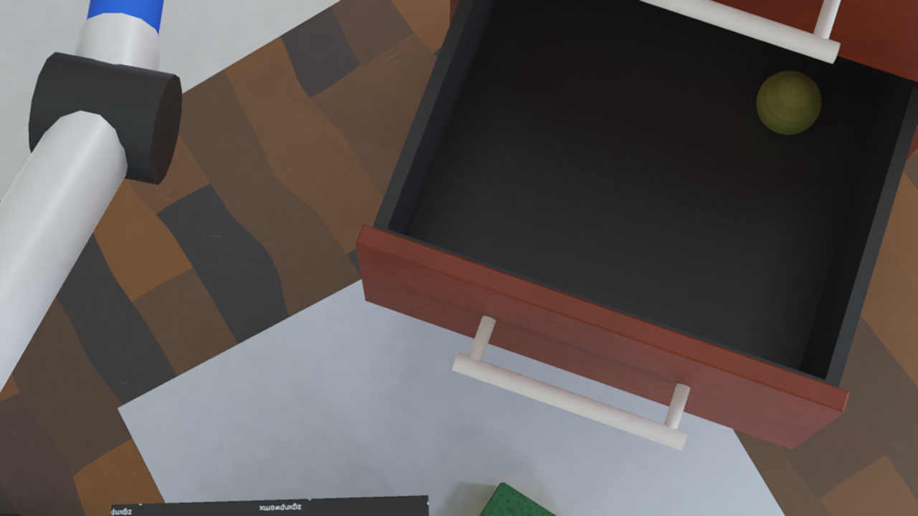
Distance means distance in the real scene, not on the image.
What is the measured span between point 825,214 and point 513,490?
0.36m

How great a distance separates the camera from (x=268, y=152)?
4.435ft

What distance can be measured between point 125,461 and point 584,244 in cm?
46.0

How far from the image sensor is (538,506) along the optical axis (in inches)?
49.24

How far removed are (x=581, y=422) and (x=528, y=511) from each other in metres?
0.09

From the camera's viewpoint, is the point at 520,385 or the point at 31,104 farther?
the point at 31,104

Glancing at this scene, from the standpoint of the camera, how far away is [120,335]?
4.297ft

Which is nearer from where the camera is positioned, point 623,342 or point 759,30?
point 759,30

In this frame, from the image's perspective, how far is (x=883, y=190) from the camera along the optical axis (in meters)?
0.92

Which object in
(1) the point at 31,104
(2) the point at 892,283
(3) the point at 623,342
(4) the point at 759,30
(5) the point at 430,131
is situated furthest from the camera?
(2) the point at 892,283

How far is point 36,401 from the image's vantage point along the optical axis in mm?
1295

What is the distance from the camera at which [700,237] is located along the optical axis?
3.356ft

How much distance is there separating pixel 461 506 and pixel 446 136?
0.36 meters

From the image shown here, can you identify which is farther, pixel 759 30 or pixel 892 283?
pixel 892 283

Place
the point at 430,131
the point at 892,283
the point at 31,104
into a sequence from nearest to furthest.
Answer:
the point at 430,131, the point at 31,104, the point at 892,283

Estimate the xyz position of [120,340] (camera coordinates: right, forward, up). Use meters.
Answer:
(-0.270, 1.309, -0.066)

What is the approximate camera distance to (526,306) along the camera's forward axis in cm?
88.5

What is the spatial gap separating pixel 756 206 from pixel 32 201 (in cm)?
45.1

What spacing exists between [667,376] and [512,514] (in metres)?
0.36

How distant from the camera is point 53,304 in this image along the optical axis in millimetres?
1316

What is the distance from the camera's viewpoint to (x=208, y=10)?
2074 mm

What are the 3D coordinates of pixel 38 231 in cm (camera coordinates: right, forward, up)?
(-25.8, 100.7, 1.6)

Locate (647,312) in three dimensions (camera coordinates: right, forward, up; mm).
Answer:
(116, 1010, -33)
